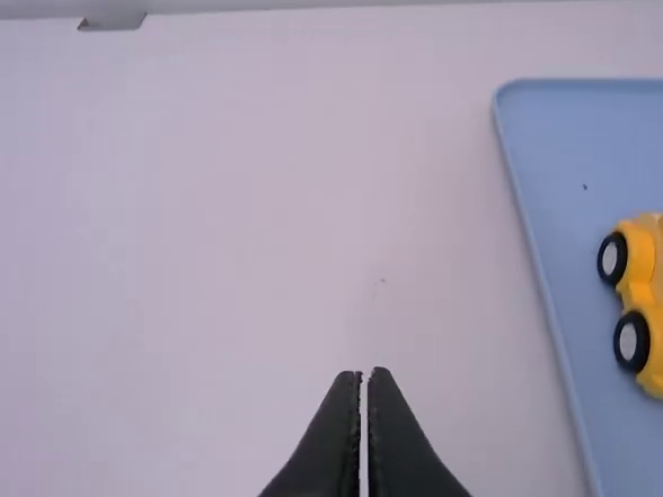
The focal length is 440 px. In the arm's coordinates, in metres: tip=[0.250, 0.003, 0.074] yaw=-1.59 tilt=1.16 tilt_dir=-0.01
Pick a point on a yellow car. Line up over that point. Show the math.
Yellow car: pixel (660, 259)
Where the gripper would land: (370, 495)
Offset right in the picture ≈ 0.140 m
Offset up in the picture ≈ 0.092 m
Picture right, in the arm's axes = (cos(yaw), sin(yaw)) = (cos(-1.59), sin(-1.59)) = (-0.019, -1.000)
Picture up, in the arm's axes = (-sin(yaw), cos(yaw)) = (1.000, -0.019)
Move = offset right * picture right + offset up * picture up = 0.140 * (-0.019, -1.000) + 0.092 * (1.000, -0.019) = (0.089, -0.142) m
Goal = tip + move = (0.250, 0.003) + (0.089, -0.142) = (0.339, -0.139) m
Distance to move = sqrt(0.089^2 + (-0.142)^2) = 0.168 m
Lined up to begin with (within 0.02 m)? 0.168 >= 0.02, so no
